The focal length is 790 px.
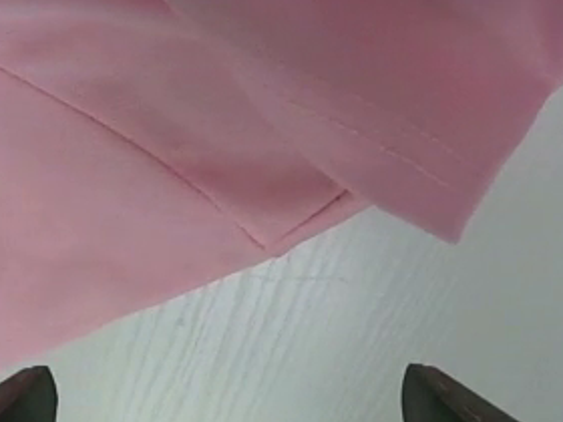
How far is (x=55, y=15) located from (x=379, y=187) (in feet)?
0.287

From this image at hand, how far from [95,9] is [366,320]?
0.125 m

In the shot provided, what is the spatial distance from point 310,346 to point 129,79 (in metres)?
0.108

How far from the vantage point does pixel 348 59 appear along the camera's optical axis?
0.166 metres

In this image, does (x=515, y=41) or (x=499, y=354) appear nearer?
(x=515, y=41)

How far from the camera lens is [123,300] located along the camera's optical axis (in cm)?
24.9

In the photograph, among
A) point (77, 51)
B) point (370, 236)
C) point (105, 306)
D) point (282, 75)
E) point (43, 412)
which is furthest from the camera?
point (105, 306)

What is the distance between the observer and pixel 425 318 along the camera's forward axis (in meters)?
0.246

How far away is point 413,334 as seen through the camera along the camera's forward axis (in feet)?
0.822

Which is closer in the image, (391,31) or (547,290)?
(391,31)

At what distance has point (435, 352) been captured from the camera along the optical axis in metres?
0.254

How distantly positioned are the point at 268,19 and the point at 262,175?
0.058 metres

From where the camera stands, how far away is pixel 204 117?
0.205m

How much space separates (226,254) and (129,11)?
78mm

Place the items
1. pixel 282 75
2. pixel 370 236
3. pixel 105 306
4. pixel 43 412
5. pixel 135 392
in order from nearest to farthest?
1. pixel 43 412
2. pixel 282 75
3. pixel 370 236
4. pixel 105 306
5. pixel 135 392

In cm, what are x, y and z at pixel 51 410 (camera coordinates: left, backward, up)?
(4.3, -14.2, -3.7)

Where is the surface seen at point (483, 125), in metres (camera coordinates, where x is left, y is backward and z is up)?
(-0.043, -0.173, 0.018)

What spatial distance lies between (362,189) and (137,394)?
15.1 centimetres

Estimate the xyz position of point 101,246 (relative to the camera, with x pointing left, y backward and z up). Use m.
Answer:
(0.054, -0.234, -0.011)

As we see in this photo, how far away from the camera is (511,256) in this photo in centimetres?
22.9

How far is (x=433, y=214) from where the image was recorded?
0.168m

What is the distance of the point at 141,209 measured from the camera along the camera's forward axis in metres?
0.224

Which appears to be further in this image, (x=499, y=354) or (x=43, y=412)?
(x=499, y=354)
